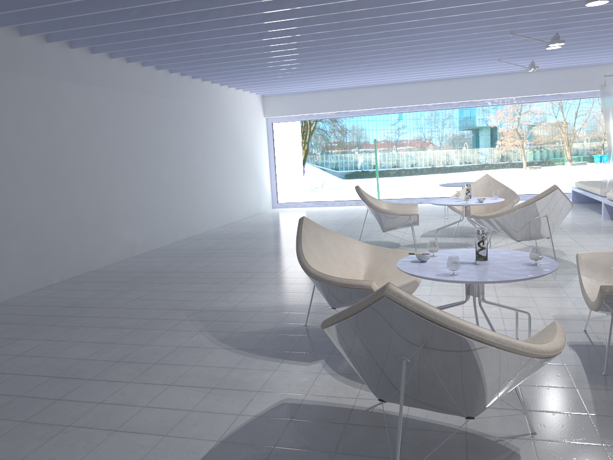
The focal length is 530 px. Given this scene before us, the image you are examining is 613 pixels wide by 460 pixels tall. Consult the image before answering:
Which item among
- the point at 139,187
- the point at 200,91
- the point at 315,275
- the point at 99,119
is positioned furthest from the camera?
the point at 200,91

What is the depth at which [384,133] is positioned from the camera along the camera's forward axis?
41.5ft

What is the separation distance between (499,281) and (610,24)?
5.63m

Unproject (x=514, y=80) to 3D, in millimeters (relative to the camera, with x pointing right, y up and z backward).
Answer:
(3949, 2835, -10077)

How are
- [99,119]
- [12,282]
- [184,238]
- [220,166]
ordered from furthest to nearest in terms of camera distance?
[220,166] > [184,238] > [99,119] > [12,282]

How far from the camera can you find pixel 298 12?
506cm

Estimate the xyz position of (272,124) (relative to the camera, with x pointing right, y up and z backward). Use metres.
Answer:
(-0.76, 2.32, -11.68)

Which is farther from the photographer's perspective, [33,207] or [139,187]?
[139,187]

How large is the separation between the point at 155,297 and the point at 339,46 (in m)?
3.98

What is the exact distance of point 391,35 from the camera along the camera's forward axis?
244 inches

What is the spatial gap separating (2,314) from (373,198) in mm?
4153

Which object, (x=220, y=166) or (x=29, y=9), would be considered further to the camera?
(x=220, y=166)

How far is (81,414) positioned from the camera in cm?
254

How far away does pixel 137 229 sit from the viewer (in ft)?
22.7

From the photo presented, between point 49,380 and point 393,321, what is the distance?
2.23 m

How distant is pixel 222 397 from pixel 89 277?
11.8 ft

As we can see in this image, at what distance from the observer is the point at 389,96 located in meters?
10.7

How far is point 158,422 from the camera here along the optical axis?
7.92 ft

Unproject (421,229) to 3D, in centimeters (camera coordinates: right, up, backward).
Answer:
(164, 0, -759)

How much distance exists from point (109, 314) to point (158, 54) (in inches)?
149

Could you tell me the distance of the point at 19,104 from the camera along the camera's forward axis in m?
5.11

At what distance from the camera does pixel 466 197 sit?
5.72m

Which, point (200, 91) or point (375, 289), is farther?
point (200, 91)
